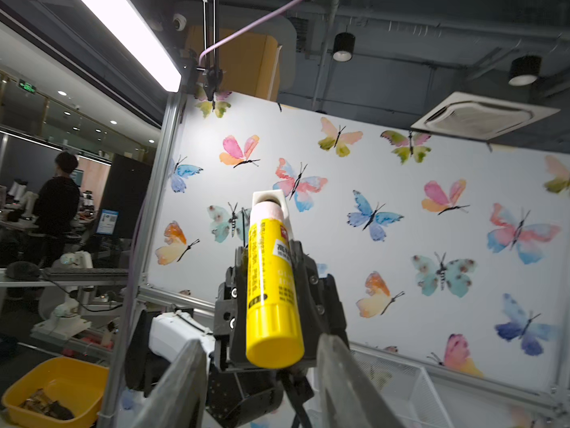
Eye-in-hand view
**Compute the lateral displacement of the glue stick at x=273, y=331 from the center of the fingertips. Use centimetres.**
0.7 cm to the right

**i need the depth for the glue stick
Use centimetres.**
11.2 cm

